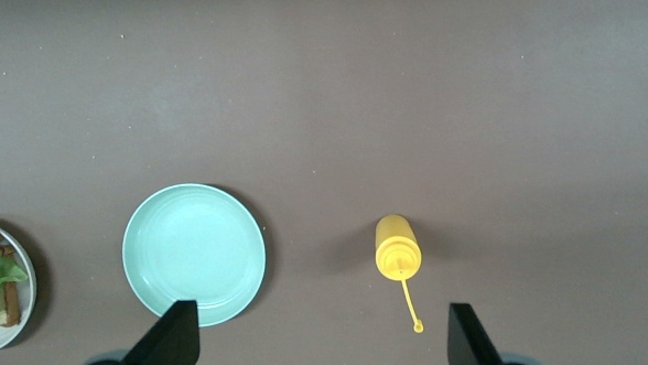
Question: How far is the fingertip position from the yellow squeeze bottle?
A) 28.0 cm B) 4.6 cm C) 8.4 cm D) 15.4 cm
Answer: A) 28.0 cm

